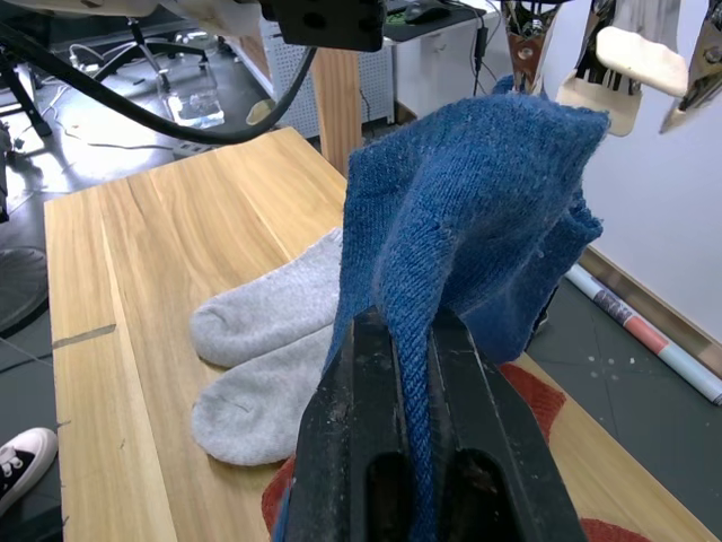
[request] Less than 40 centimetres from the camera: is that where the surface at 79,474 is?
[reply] Yes.
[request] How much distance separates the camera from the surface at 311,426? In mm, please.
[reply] 63 millimetres, roughly.
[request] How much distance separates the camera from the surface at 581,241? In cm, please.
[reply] 13.3 centimetres.
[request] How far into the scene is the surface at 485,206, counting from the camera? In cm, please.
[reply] Looks like 8.1 centimetres.
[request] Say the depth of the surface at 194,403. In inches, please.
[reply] Roughly 11.5 inches from the viewpoint.
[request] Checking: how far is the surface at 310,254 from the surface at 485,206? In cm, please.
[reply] Roughly 30.6 centimetres.
